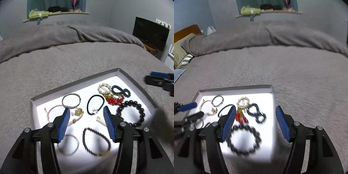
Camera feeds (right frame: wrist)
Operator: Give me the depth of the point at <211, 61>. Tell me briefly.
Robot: The depth is 50.9 centimetres.
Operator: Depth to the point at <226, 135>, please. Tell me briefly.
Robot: Close to 6.9 centimetres.
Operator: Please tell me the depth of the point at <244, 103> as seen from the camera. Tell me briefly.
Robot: That's 23.5 centimetres.
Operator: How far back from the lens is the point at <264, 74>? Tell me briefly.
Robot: About 31.2 centimetres.
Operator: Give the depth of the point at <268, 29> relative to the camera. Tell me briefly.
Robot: Its depth is about 48.4 centimetres.
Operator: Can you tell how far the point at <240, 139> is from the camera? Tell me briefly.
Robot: Around 16.3 centimetres.
